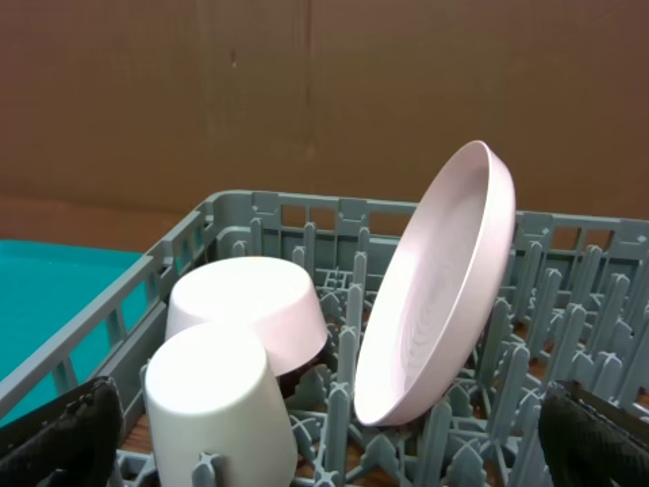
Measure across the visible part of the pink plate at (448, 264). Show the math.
True size ~ 14.9 cm
Edges: (382, 424), (495, 156)
Apparent size = sqrt((495 - 382)**2 + (424 - 156)**2) = 291 px
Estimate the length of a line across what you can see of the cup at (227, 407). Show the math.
True size ~ 6.2 cm
Edges: (149, 419), (282, 399)
Apparent size = sqrt((282 - 149)**2 + (419 - 399)**2) = 134 px
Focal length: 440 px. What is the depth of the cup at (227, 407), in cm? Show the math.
Depth = focal length * true size / apparent size = 440 * 6.2 / 134 = 20.4 cm
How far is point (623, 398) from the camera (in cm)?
33.9
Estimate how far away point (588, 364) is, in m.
0.340
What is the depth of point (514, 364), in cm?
25.8
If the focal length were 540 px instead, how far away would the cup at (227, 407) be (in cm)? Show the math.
Depth = focal length * true size / apparent size = 540 * 6.2 / 134 = 25.0 cm
